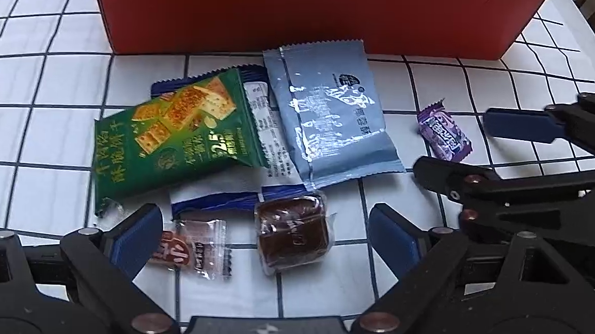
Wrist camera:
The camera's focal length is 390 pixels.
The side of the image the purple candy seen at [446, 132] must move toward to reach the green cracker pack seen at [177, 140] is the left.
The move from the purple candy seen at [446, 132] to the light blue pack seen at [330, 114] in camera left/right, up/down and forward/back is 7.4 cm left, 1.1 cm up and 1.4 cm back.
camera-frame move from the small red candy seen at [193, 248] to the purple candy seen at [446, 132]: 14.0 cm right, 5.0 cm up and 4.6 cm forward
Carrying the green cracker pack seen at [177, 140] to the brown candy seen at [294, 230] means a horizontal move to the right in the frame.
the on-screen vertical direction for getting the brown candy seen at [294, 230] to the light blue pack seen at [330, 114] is up
